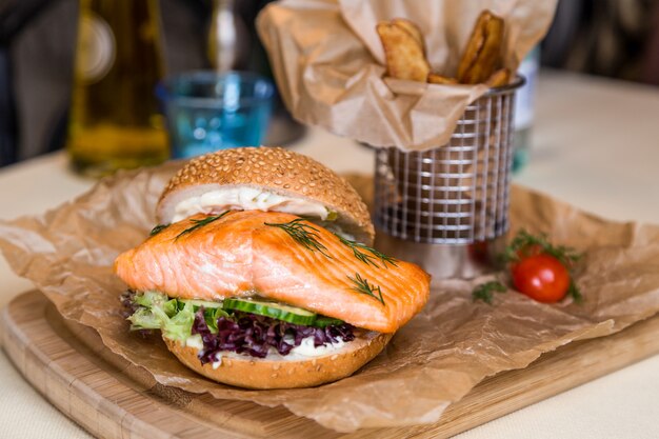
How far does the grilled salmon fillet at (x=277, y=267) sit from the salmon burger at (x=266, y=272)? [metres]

About 0.005 metres.

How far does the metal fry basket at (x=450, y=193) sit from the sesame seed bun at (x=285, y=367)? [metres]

About 0.192 metres.

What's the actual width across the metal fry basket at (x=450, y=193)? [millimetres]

About 86 millimetres.

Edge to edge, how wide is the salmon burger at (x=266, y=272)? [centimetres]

About 14.6 centimetres.

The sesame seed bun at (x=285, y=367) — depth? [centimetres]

About 65.8 centimetres.

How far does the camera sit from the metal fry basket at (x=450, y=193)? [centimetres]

About 80.6 centimetres.

